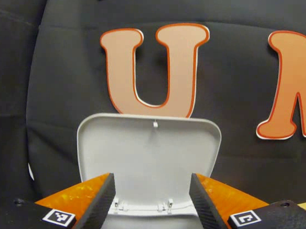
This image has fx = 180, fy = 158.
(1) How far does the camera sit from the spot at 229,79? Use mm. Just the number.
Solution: 421
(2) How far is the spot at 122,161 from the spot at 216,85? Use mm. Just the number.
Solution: 326
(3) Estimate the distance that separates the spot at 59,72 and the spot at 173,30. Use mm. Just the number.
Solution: 440
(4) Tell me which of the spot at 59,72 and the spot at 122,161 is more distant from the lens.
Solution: spot at 59,72
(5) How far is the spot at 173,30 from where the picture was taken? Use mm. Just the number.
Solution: 407
